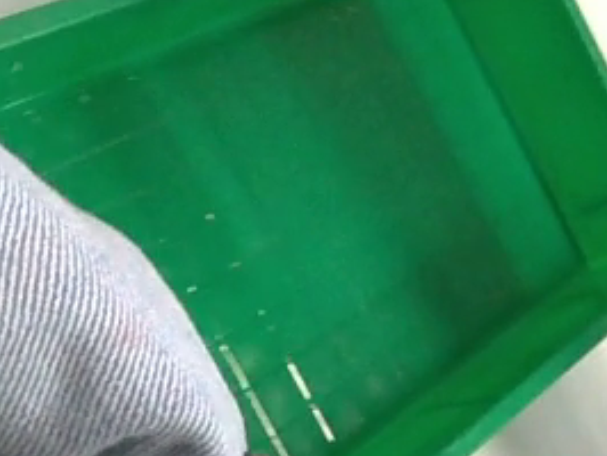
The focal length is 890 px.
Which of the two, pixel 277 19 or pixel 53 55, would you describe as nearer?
pixel 53 55

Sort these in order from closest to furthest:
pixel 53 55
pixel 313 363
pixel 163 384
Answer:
pixel 163 384 → pixel 53 55 → pixel 313 363

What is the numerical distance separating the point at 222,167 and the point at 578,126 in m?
0.227

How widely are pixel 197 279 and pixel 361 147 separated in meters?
0.127

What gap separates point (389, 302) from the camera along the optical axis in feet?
1.511

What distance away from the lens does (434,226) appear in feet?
1.616

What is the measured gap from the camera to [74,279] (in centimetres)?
10.3

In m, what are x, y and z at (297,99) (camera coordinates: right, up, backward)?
(-0.003, 0.064, -0.465)

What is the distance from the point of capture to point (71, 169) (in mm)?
387

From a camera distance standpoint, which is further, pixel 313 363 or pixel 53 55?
pixel 313 363

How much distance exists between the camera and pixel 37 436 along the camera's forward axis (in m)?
0.102

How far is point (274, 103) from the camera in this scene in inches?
17.95

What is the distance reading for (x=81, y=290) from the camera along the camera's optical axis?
103 mm

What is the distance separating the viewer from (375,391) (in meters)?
0.440

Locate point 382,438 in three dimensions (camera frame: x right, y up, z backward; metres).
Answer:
(0.039, -0.103, -0.425)

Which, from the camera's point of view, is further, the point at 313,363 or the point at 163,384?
the point at 313,363

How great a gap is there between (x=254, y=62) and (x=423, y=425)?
198 millimetres

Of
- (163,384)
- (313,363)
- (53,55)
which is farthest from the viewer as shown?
(313,363)

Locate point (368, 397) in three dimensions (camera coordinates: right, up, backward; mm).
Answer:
(33, -85, -436)

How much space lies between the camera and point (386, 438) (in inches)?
16.67

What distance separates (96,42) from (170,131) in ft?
0.189

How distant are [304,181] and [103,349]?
354 mm

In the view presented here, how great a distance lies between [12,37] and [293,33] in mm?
181
